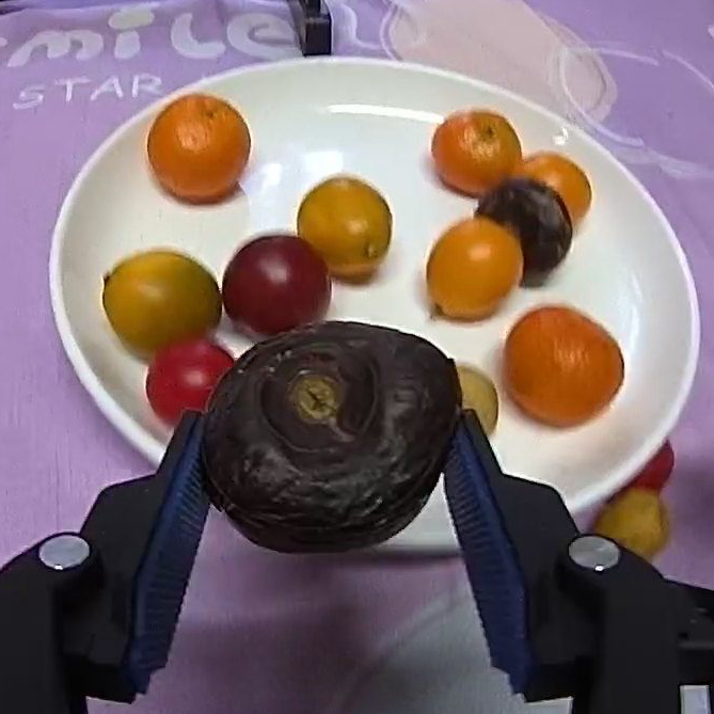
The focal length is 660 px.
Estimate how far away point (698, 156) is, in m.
0.35
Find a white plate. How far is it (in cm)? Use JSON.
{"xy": [321, 121], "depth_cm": 32.7}
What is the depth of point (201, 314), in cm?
21.5
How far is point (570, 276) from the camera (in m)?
0.28
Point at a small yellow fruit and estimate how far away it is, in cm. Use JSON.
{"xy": [635, 516], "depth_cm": 18.4}
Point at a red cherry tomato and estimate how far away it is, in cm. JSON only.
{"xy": [185, 371], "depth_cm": 19.3}
